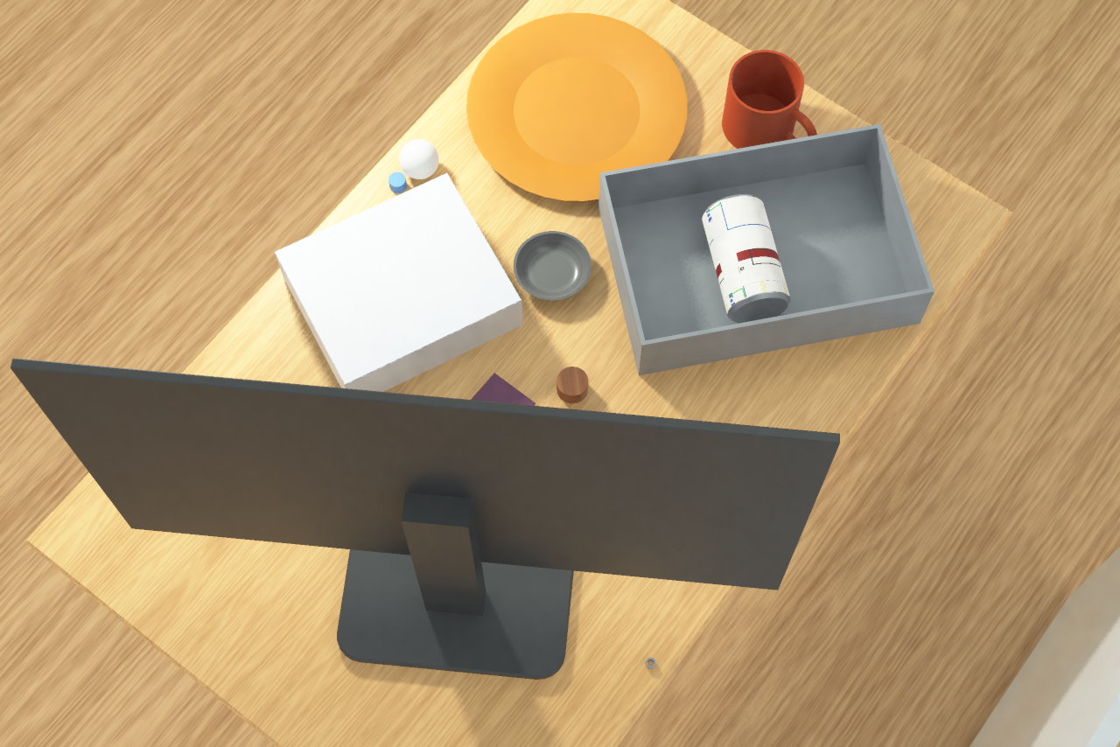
The distance from the camera to pixel (1036, 151) is 2.78 m.
The distance between the lens and the monitor located at (444, 498) is 1.36 m.
Relative to the camera, the bowl located at (552, 265) sits at a depth of 1.76 m.
From where the picture was taken, the box located at (401, 288) is about 1.68 m away.
The estimated depth of the can located at (745, 258) from the camera is 1.69 m.
The distance from the can located at (745, 258) to the bowl located at (552, 265) is 0.21 m.
The camera sees pixel (822, 263) at a depth of 1.76 m.
The z-distance from the camera to pixel (260, 675) is 1.58 m.
